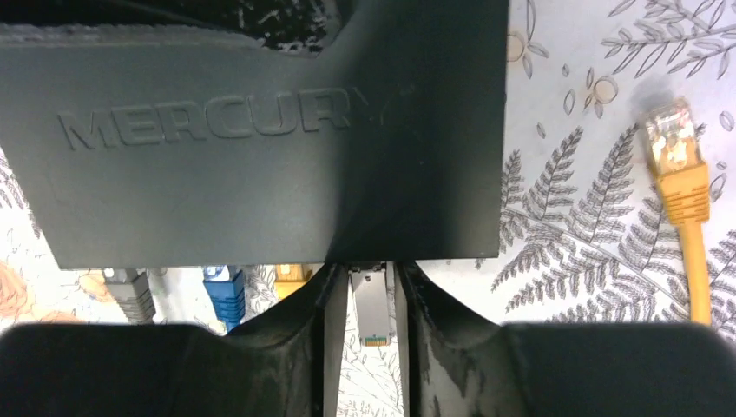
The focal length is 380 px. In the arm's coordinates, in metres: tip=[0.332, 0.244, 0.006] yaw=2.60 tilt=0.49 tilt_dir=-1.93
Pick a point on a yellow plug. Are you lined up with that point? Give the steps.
Yellow plug: at (678, 167)
Going straight down, the gripper lands at: (369, 258)
Error right in the image ≈ 0.102 m
Error up in the image ≈ 0.039 m
Image right, in the arm's axes = (cos(yaw), sin(yaw)) = (cos(2.60), sin(2.60)) = (-0.857, 0.516)
Image up, in the arm's axes = (-sin(yaw), cos(yaw)) = (-0.516, -0.857)
Move = error right × image right + error up × image up = 0.102 × (-0.857, 0.516) + 0.039 × (-0.516, -0.857) = (-0.108, 0.019) m
Goal = tip + move = (0.332, 0.244) + (-0.108, 0.019) = (0.224, 0.263) m
Distance to move = √((-0.108)² + 0.019²) = 0.110 m
Lined up (within 0.02 m)? 0.110 ≥ 0.02, so no
